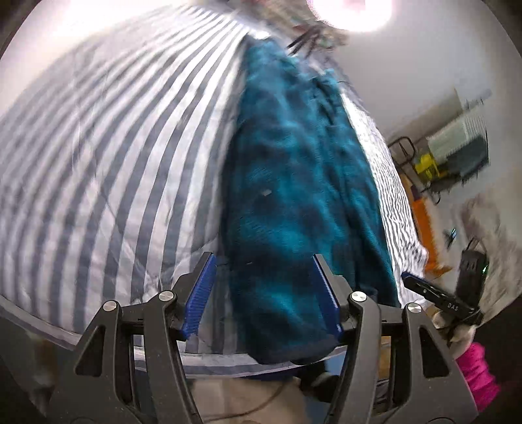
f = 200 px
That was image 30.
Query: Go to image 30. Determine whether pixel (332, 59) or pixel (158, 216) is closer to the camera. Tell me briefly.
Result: Checking pixel (332, 59) against pixel (158, 216), the one with less depth is pixel (158, 216).
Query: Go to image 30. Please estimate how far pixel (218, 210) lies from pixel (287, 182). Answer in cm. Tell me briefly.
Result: The actual distance between pixel (218, 210) and pixel (287, 182) is close to 7.0 cm.
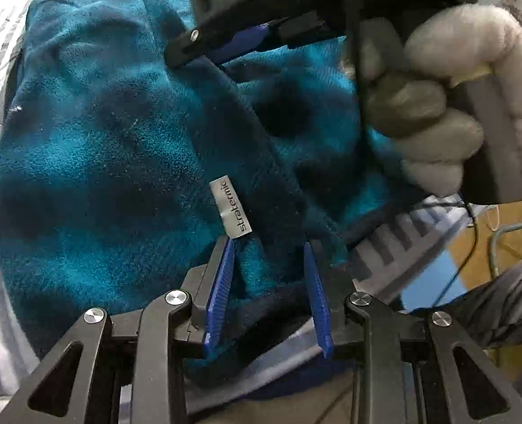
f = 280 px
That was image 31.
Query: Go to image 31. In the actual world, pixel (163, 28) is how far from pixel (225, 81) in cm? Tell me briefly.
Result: Measured point to point, pixel (163, 28) and pixel (225, 81) are 8.2 cm apart.
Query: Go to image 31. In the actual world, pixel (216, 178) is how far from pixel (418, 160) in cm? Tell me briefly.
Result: A string stretched from pixel (216, 178) to pixel (418, 160) would measure 9.2 cm.
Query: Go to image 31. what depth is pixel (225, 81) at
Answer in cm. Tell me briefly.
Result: From the lens, pixel (225, 81) is about 14.1 cm away.
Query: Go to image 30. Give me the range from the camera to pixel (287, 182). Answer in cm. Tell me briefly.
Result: From the lens, pixel (287, 182) is about 18.8 cm away.
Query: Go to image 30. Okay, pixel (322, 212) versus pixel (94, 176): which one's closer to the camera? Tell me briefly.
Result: For pixel (322, 212) versus pixel (94, 176), closer to the camera is pixel (94, 176).
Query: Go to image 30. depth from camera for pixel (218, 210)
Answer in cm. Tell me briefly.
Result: Pixel (218, 210) appears at a camera distance of 18.6 cm.
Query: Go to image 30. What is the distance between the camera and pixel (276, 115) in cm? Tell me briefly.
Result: Measured from the camera, pixel (276, 115) is 21.9 cm away.
